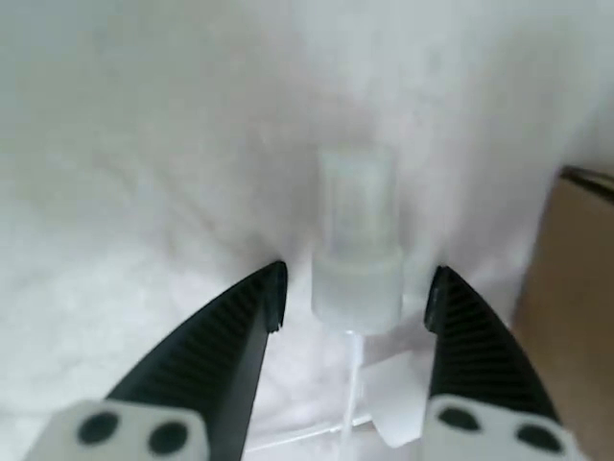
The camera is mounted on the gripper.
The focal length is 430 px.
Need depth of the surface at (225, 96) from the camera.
11.0 cm.

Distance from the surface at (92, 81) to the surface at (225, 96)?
I'd say 3.2 cm.

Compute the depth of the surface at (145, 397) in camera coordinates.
8.5 cm from the camera.

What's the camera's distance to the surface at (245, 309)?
The surface at (245, 309) sits about 11.1 cm away.

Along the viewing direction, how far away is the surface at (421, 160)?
It's 12.2 cm away.

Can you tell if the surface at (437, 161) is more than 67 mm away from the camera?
yes

